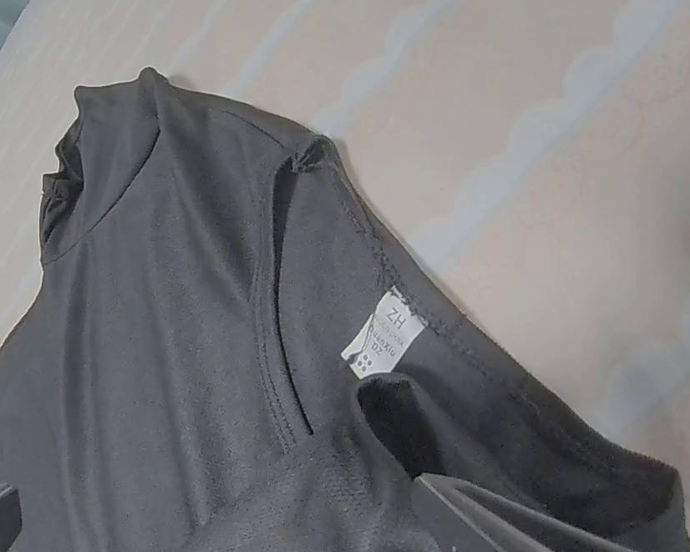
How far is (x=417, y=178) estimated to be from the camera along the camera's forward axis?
16.7 cm

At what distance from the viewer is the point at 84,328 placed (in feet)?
0.814

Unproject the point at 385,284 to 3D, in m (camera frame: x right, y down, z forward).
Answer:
(0.015, 0.003, 0.159)

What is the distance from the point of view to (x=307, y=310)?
17.2 cm

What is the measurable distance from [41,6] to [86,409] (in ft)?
3.063

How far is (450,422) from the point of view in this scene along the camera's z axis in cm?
13.5

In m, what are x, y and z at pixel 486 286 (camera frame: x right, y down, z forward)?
(0.047, 0.004, 0.146)

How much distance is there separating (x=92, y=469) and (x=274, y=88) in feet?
0.796

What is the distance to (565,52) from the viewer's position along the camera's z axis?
0.483ft

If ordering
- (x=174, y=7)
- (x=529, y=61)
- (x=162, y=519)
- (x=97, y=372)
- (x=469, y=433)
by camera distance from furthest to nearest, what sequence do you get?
(x=174, y=7) > (x=97, y=372) > (x=162, y=519) > (x=529, y=61) > (x=469, y=433)

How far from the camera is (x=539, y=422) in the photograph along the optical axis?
0.413 ft

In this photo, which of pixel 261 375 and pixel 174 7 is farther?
pixel 174 7

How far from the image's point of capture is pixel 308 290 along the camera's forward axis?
174mm

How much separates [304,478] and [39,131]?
500 millimetres

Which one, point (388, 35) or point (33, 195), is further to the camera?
point (33, 195)

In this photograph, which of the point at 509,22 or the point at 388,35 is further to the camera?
the point at 388,35

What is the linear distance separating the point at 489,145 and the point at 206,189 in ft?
0.443

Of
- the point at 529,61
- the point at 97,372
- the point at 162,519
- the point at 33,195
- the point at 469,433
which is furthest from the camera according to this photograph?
the point at 33,195

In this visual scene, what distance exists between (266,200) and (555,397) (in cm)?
13.3

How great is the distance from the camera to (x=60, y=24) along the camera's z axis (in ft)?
1.651

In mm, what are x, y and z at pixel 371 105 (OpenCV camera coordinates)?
(14, -72, 184)

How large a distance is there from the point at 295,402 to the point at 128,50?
0.347 m

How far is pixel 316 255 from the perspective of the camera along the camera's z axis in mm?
177
